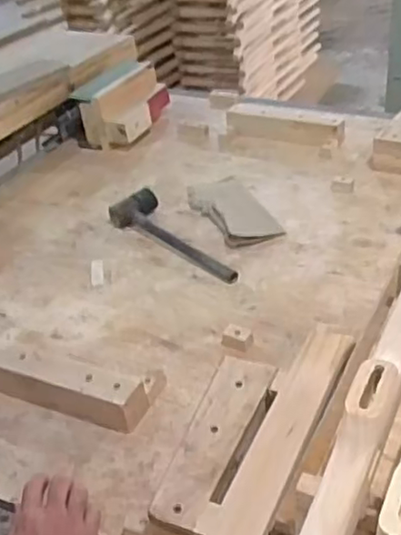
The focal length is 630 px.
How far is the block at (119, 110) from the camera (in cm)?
157.4
